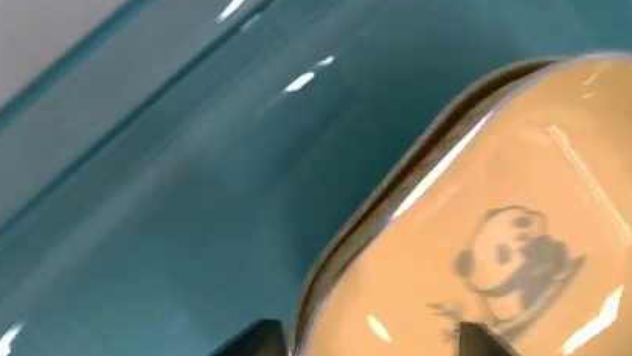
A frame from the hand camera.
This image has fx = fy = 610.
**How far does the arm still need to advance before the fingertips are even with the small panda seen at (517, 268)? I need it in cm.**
~4.8cm.

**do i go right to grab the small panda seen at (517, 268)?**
Yes.

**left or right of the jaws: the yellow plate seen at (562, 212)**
Right.

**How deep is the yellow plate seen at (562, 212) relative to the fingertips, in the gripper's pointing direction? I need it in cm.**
~6.0cm.

